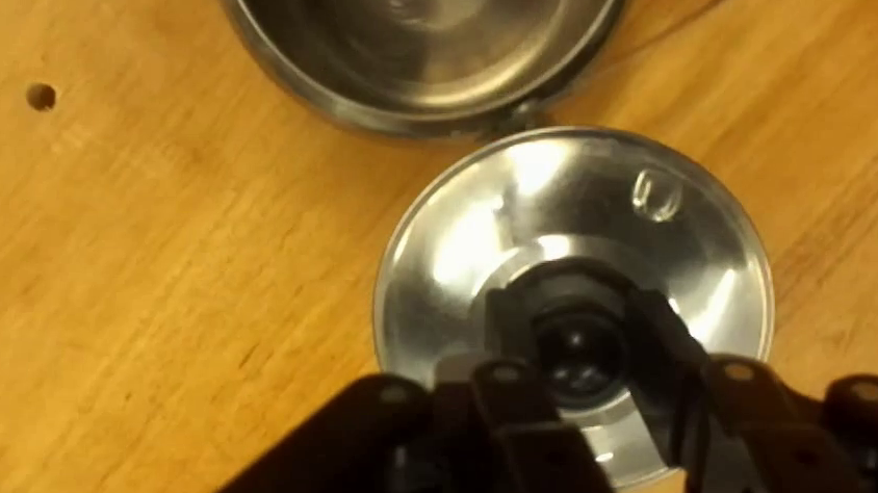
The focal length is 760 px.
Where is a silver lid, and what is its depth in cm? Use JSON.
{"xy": [560, 193], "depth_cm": 18.0}
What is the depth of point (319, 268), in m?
0.268
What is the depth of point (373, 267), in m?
0.268
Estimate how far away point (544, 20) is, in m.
0.241
